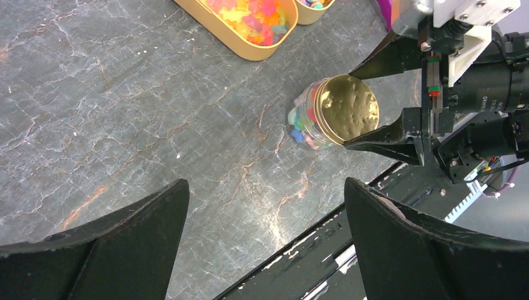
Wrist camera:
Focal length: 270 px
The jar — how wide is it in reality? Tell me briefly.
roughly 7.7 centimetres
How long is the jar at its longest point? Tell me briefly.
That's around 11.1 centimetres.
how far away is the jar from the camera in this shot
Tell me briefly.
Roughly 30.1 centimetres.
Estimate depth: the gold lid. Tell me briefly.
Close to 30.9 centimetres.
